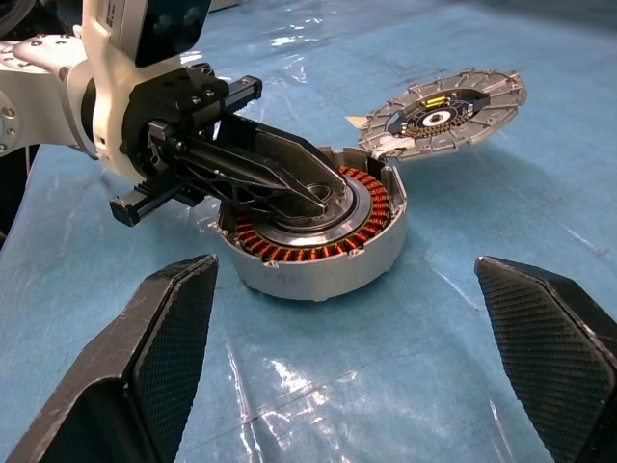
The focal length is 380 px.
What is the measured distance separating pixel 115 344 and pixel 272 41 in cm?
53.7

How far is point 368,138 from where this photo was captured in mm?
225

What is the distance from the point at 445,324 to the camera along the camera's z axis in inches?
6.28

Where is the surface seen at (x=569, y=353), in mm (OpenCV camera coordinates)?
(47, 21, 66)

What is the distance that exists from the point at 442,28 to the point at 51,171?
0.44 meters

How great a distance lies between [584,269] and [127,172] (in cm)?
22.0

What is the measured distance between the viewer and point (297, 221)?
0.17m

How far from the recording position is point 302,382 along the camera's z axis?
0.15 m

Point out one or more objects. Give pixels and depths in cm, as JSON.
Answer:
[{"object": "housing", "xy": [318, 261], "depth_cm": 15.3}]

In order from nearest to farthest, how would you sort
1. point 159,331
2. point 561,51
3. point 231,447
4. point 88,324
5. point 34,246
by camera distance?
point 159,331
point 231,447
point 88,324
point 34,246
point 561,51

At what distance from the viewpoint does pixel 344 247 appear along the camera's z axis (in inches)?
6.50

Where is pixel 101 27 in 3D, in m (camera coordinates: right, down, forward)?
(-0.082, -0.084, 0.154)

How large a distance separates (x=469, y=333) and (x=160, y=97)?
16.7cm

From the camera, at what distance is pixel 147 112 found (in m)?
0.17

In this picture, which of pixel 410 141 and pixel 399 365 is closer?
pixel 399 365

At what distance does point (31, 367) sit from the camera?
0.18 m

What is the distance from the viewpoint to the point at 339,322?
0.17 m

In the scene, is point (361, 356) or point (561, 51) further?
point (561, 51)
